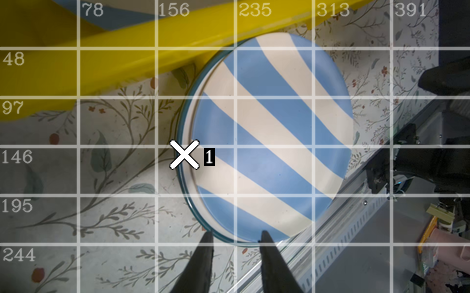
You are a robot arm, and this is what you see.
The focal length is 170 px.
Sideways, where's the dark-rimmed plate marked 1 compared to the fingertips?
3.9 cm left
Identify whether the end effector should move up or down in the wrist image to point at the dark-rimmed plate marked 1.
up
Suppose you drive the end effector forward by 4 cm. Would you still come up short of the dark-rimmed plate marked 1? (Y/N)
Y
